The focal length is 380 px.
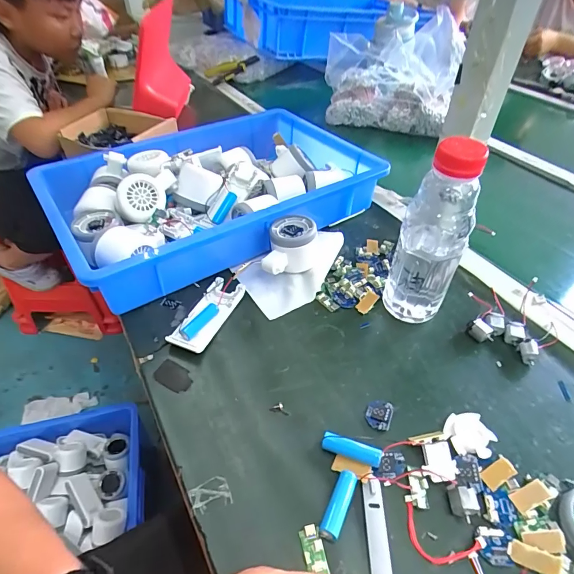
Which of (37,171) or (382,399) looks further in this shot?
(37,171)

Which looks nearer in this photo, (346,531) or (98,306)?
(346,531)

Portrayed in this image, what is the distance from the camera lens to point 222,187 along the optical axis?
1.744 ft

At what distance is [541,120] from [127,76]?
1429 mm

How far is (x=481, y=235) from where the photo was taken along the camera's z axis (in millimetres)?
541

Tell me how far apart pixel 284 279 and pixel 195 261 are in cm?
11.2

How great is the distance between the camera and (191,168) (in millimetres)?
513

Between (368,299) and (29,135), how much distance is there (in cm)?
67.2

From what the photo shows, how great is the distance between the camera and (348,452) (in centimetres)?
32.1

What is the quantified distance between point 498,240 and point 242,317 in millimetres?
380

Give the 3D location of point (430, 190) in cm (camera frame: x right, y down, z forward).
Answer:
(13.4, -9.0, 35.7)

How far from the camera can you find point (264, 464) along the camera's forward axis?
321mm

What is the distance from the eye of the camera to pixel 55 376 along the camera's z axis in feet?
3.93

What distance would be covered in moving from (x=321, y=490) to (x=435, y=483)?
0.09 m

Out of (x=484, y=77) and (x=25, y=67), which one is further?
(x=25, y=67)

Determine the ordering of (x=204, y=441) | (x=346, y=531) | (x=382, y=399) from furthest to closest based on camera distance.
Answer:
(x=382, y=399), (x=204, y=441), (x=346, y=531)

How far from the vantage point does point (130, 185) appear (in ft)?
1.52

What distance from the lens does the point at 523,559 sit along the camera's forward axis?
0.27 m

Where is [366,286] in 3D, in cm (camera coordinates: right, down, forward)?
(9.8, 0.0, 46.8)

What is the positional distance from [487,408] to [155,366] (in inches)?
12.88

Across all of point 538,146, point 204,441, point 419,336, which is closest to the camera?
point 204,441

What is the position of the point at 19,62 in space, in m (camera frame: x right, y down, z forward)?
(-0.531, -0.445, 0.759)

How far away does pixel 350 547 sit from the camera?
0.910 feet
